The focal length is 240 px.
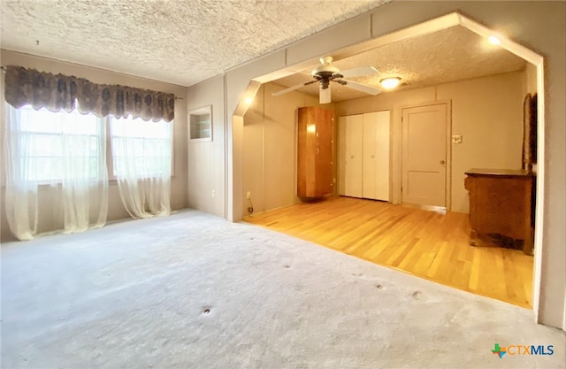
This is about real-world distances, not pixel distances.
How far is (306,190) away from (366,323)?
3.78m

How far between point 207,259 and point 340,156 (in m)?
4.83

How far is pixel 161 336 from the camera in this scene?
4.78 feet

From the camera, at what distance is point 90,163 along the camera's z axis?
12.1 feet

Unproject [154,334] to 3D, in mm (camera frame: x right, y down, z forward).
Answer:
(-788, 916, 1480)

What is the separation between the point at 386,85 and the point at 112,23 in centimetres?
425

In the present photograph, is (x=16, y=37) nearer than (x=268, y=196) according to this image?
Yes

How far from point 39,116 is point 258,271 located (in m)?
3.66

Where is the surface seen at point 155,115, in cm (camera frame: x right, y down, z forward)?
(-227, -123, 430)

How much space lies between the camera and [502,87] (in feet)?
13.7

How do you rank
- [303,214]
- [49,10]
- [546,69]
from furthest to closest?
[303,214] → [49,10] → [546,69]

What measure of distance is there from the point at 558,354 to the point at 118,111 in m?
5.36

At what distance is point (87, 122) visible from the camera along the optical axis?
11.9ft

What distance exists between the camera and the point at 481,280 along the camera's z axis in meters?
2.16

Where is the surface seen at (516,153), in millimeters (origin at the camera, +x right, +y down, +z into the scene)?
(3966, -527, 4113)

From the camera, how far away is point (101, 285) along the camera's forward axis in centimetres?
204

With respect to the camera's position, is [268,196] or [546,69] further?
[268,196]

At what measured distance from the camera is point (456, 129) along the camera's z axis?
4680 millimetres

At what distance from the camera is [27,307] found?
68.5 inches

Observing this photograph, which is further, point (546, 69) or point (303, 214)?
point (303, 214)

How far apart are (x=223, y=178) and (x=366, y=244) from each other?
8.39 feet

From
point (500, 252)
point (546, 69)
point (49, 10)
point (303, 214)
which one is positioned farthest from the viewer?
point (303, 214)

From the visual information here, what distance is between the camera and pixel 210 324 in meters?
1.57
